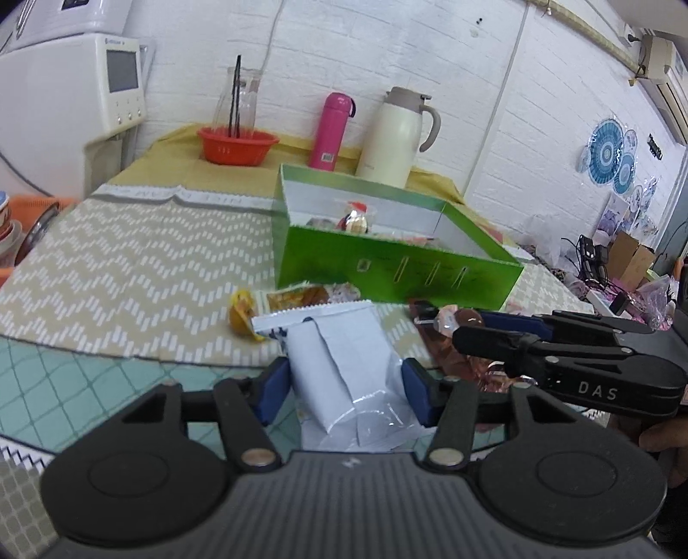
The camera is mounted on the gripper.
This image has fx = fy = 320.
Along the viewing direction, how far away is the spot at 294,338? 0.150 m, roughly.
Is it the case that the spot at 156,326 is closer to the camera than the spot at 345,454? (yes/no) no
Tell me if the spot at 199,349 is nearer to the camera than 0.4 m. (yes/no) yes
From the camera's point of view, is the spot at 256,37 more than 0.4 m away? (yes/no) yes
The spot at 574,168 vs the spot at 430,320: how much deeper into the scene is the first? Close to 0.694 m.
